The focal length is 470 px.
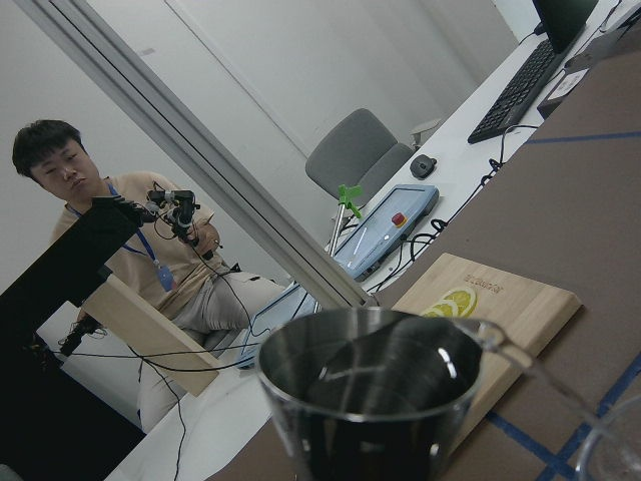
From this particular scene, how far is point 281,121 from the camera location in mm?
2591

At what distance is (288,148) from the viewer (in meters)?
2.63

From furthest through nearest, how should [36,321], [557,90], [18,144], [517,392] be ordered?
1. [18,144]
2. [36,321]
3. [557,90]
4. [517,392]

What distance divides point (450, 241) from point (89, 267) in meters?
0.91

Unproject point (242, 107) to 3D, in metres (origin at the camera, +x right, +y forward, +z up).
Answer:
(-0.424, 2.526, 0.734)

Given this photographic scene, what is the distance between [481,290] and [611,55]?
21.14 inches

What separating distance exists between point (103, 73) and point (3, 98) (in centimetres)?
206.4

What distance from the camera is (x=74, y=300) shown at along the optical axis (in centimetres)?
117.4

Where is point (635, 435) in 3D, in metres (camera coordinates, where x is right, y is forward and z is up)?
(0.226, 0.332, -0.138)

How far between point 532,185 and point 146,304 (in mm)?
1018

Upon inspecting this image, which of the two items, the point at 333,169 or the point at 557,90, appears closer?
the point at 557,90

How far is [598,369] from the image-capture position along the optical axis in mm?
390

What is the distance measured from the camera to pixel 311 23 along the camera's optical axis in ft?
8.52

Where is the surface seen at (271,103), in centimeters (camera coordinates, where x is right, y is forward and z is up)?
(-27.1, 257.2, 77.0)

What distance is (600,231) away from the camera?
504 millimetres

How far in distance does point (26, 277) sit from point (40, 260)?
5.3cm

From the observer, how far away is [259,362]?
309mm

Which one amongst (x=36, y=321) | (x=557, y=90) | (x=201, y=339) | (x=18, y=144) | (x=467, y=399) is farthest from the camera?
(x=201, y=339)

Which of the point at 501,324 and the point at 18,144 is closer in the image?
the point at 501,324

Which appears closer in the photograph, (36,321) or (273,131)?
(36,321)

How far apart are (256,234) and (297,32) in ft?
7.37

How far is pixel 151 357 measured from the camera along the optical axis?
4.065ft

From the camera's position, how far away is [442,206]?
3.498 feet
